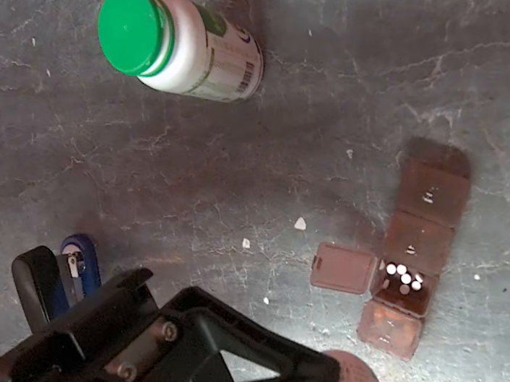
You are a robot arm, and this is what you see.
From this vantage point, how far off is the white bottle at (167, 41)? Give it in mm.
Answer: 258 mm.
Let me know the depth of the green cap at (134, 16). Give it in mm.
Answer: I'd say 252 mm.
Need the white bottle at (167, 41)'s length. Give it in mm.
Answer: Looks like 107 mm.
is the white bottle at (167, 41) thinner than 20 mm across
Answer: no
